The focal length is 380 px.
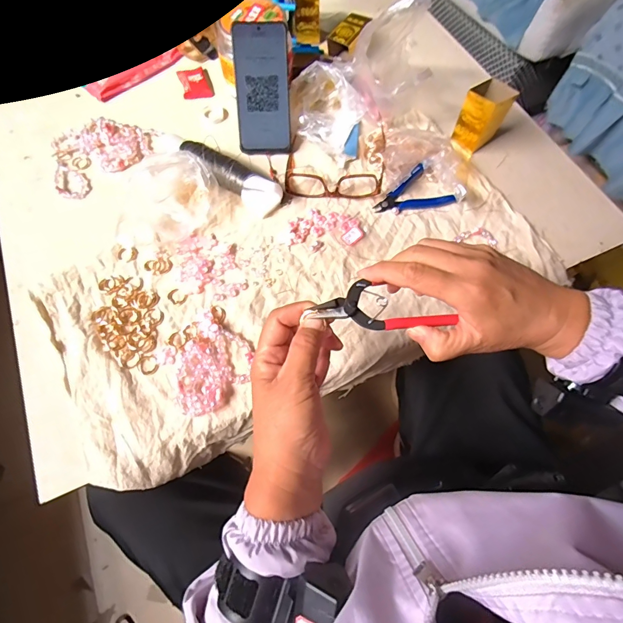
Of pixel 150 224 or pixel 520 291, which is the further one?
pixel 150 224

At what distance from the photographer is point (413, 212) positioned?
52.1 centimetres

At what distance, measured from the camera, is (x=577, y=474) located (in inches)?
25.03

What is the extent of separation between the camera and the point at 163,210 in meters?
0.49

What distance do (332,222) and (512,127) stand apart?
343mm

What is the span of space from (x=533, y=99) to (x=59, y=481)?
4.713ft

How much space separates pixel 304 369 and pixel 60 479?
11.63 inches

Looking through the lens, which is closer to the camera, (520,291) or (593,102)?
(520,291)

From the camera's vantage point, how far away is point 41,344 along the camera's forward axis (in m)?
0.43

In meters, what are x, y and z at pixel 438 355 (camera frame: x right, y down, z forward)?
(0.099, 0.035, 0.295)

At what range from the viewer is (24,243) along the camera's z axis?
0.49m

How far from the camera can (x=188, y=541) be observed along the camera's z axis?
0.43 meters

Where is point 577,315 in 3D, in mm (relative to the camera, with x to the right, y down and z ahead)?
(205, 3, 292)

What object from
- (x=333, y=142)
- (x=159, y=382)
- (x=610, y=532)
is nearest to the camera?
(x=610, y=532)

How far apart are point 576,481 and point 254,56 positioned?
82.9cm

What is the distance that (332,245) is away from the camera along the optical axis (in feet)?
1.63

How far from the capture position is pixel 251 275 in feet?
1.57

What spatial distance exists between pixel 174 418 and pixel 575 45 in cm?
127.2

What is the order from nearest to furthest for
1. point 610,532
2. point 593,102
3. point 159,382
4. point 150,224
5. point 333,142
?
point 610,532 → point 159,382 → point 150,224 → point 333,142 → point 593,102

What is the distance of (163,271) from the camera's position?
18.73 inches

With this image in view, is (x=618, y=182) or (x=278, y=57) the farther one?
(x=618, y=182)

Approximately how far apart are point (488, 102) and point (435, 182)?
0.12 meters

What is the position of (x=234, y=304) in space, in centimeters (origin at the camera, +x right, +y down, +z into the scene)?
(-9.4, -0.9, 46.2)
